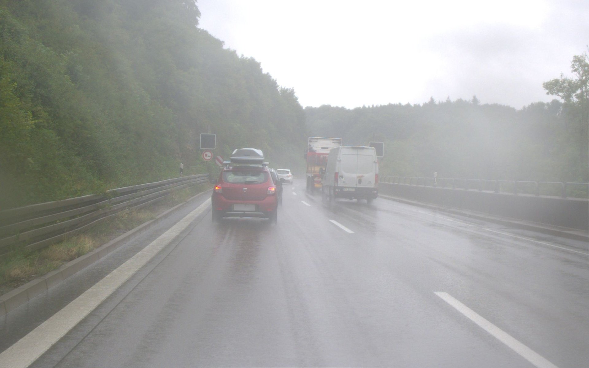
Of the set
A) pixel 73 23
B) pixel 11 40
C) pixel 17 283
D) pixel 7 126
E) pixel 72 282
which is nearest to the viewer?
pixel 17 283

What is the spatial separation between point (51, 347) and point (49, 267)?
4.61 meters

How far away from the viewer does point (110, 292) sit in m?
12.5

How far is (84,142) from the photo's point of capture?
32971mm

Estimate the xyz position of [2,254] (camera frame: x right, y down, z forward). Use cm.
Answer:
(-353, 89, 1278)

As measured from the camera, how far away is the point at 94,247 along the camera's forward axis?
1600 cm

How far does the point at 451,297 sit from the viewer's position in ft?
41.0

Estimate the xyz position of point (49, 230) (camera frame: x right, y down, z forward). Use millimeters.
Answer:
(-3473, 717, 15033)

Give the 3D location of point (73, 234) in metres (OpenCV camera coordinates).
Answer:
(-3.52, 0.87, 16.89)

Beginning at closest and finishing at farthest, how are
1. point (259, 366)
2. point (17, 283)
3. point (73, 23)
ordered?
point (259, 366), point (17, 283), point (73, 23)

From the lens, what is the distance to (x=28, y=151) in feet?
69.0

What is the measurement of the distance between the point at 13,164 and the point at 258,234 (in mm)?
8998

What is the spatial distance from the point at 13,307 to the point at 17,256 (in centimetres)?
280

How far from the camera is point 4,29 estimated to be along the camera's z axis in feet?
91.1

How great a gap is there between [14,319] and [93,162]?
20.9 metres

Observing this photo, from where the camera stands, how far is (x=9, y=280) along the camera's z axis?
1218 centimetres

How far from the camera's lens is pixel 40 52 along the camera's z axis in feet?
94.5

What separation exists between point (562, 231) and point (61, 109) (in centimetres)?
1382

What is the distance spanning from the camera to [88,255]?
52.0ft

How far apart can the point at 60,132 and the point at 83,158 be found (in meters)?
4.62

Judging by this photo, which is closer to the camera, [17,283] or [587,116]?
[17,283]

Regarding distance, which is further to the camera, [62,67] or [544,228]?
[62,67]

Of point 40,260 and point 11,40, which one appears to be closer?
point 40,260
